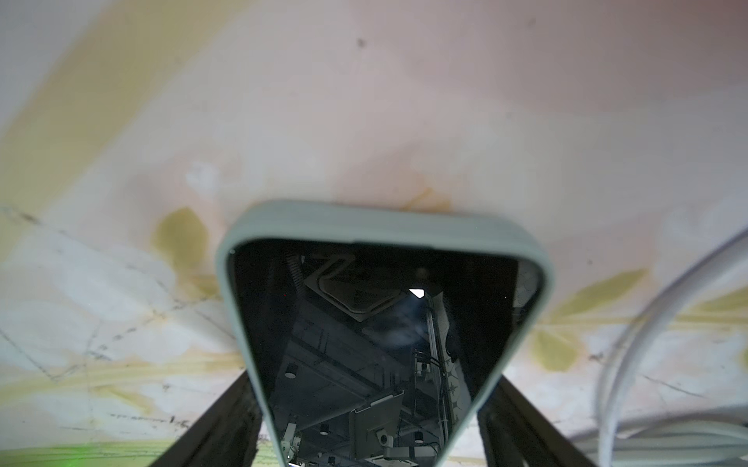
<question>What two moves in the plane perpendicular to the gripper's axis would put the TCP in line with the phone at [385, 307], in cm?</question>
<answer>right 0.4 cm / up 3.9 cm</answer>
